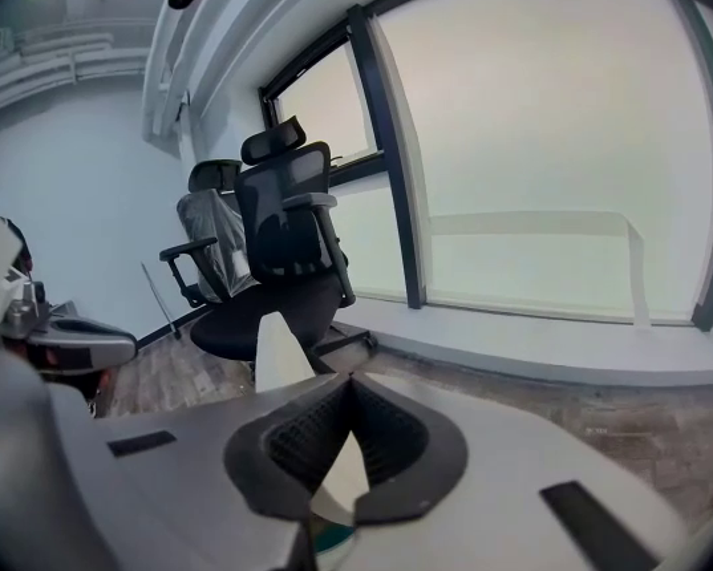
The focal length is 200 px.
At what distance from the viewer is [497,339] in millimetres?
764

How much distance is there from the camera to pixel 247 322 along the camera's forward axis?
1.925 ft

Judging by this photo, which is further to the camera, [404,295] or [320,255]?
[404,295]

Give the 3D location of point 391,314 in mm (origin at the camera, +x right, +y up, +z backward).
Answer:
(202, -168, -1156)

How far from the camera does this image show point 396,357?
3.072 ft

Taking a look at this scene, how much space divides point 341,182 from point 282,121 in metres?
0.775

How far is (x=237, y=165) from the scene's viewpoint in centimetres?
91.4

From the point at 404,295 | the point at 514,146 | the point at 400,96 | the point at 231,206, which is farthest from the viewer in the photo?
the point at 404,295

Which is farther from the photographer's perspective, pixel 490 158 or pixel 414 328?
pixel 414 328

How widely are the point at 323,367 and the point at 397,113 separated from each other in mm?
1202

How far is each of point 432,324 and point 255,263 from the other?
3.094ft

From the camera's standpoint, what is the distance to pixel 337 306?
628 millimetres

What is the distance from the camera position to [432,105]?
2.264ft

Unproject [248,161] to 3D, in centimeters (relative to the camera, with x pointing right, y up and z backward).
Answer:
(-54.9, 63.2, -83.5)

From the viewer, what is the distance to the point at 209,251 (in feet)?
2.902

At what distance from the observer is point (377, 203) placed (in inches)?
42.15

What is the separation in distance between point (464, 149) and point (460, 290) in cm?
70.8

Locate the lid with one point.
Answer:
(278,349)
